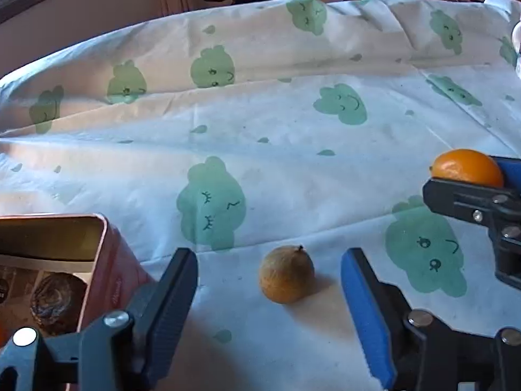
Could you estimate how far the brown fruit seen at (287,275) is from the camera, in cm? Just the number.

14.0

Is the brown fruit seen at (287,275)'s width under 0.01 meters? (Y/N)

N

